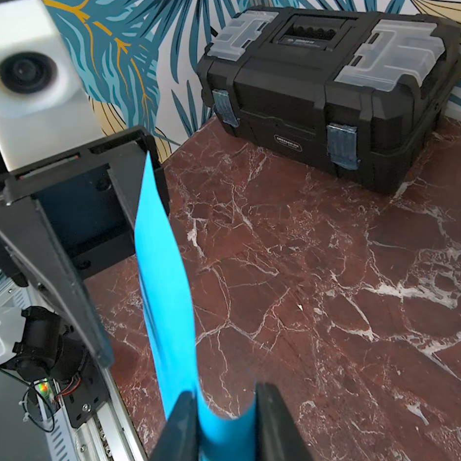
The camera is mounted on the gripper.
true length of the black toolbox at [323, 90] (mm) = 409
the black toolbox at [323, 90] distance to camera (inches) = 18.5
